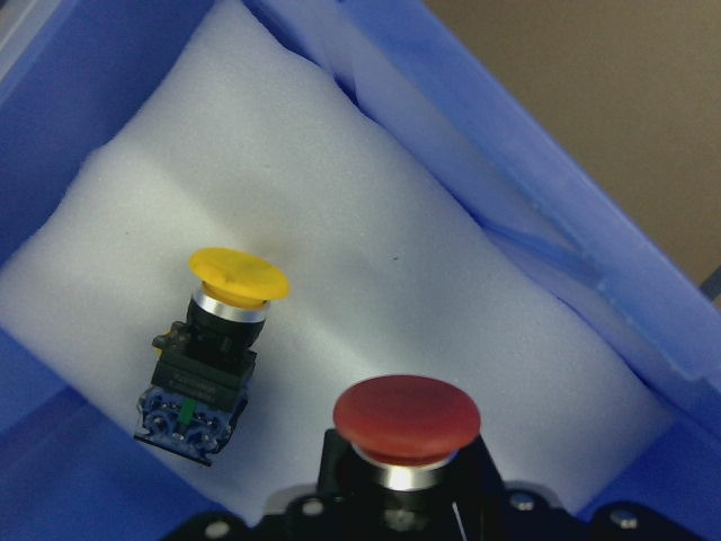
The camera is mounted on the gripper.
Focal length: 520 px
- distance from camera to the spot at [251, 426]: 0.23 metres
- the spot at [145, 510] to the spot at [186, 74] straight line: 0.17 metres
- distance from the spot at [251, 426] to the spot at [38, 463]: 0.08 metres
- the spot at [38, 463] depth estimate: 0.19 metres
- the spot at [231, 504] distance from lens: 0.24 metres
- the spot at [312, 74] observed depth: 0.21 metres
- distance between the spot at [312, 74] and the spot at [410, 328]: 0.11 metres
